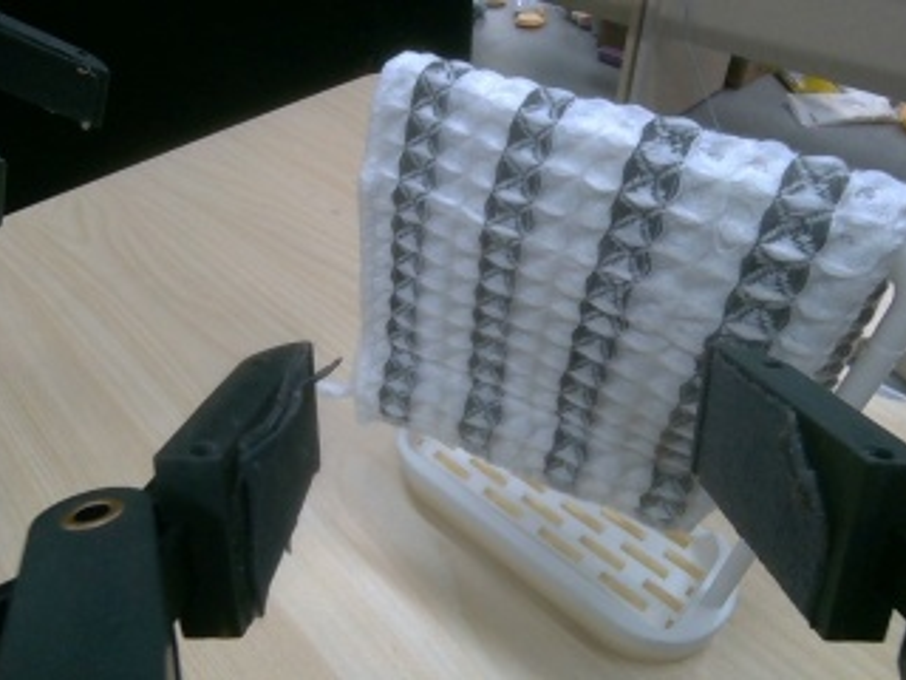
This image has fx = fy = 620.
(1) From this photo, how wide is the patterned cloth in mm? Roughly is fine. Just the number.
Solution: 140
